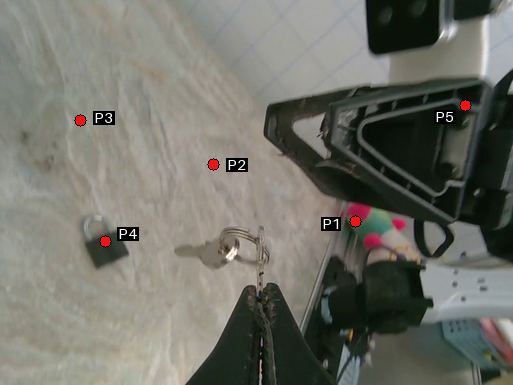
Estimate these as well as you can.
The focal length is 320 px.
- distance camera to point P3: 34.7 centimetres
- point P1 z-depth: 61.8 centimetres
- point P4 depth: 30.1 centimetres
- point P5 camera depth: 13.1 centimetres
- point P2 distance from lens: 45.9 centimetres
